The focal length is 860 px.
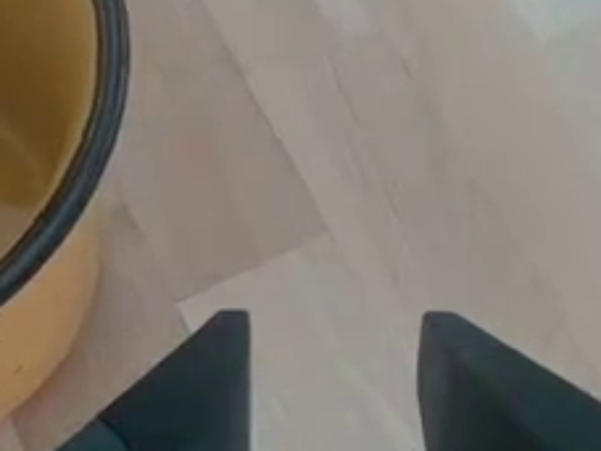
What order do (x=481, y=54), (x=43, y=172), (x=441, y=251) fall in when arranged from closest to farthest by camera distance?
(x=43, y=172) < (x=441, y=251) < (x=481, y=54)

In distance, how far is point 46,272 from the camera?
114 mm

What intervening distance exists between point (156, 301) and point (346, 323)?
49 mm

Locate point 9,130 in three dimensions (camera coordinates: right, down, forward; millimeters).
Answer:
(-74, -24, 212)

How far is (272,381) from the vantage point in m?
0.21

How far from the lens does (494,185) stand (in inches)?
9.77

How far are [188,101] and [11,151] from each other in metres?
0.05

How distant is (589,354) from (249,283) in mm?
93

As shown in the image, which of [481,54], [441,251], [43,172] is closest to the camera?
[43,172]

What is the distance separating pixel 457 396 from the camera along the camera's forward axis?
0.09 meters

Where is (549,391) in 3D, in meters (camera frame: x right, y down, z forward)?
(0.024, 0.016, 0.082)

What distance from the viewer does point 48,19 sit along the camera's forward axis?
0.498 feet

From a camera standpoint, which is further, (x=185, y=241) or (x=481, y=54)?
(x=481, y=54)

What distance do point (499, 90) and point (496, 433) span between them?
0.20m

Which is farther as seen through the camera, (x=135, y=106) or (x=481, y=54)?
(x=481, y=54)

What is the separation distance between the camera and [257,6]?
259 millimetres

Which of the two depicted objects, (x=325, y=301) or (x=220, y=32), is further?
(x=220, y=32)

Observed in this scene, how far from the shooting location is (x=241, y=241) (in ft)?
0.74

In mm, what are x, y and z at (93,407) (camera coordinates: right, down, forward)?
(-50, 44, 202)

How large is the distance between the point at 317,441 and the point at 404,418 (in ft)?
0.08

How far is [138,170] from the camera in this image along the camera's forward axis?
0.753 feet

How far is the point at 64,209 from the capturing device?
0.12 meters

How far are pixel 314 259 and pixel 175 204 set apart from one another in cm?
4.0
